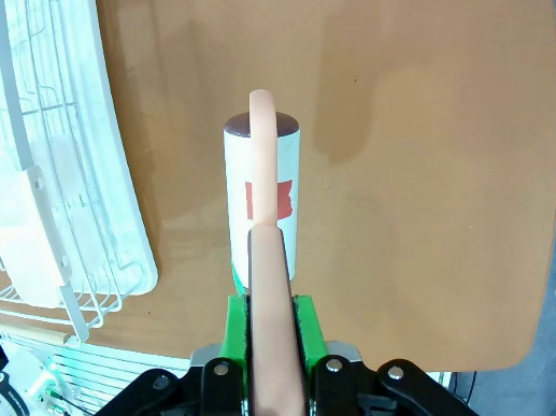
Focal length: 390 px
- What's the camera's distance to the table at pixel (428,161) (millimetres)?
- 337 millimetres.
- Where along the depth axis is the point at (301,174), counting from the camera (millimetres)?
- 372 millimetres.
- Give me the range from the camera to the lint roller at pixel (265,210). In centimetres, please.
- 19.6 centimetres.
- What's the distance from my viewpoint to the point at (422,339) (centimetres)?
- 40.5 centimetres.
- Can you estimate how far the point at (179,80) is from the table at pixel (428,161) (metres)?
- 0.251 metres.
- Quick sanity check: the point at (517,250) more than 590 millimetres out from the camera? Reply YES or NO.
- NO.
